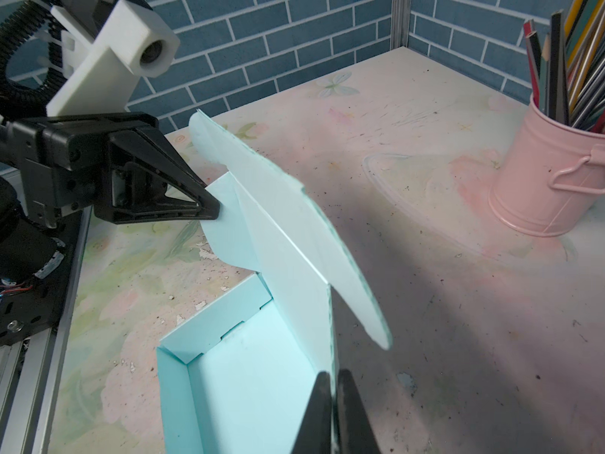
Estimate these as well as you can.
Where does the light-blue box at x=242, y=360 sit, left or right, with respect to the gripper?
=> I'm going with left.
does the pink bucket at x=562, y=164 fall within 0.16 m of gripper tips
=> no
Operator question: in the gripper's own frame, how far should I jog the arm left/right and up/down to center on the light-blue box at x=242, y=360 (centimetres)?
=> Go 8.1 cm left and 11.7 cm down.
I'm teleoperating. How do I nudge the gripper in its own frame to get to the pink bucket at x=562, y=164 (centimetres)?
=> Shift 20.5 cm right, 4.0 cm up and 16.3 cm forward.
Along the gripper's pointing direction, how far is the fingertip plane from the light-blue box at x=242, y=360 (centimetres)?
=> 10.5 cm from the fingertips.
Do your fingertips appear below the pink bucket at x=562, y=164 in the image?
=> Yes.
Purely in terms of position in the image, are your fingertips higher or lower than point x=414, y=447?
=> The fingertips are higher in the image.
